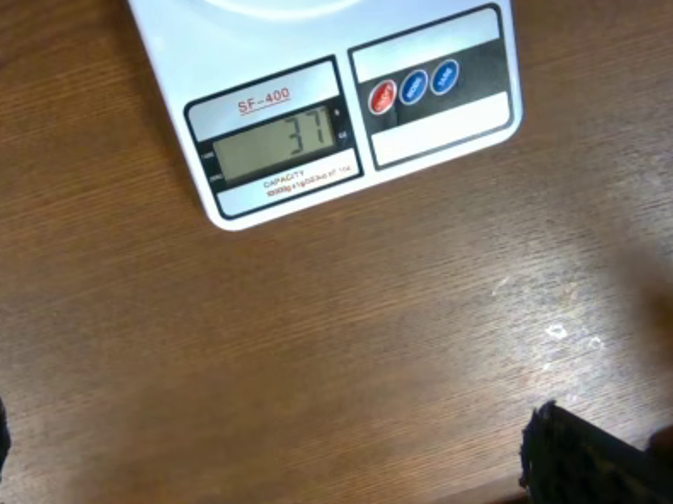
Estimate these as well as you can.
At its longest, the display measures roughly 0.05 meters.
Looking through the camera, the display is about 0.24 meters away.
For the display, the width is 0.02 meters.
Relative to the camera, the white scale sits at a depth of 0.23 meters.
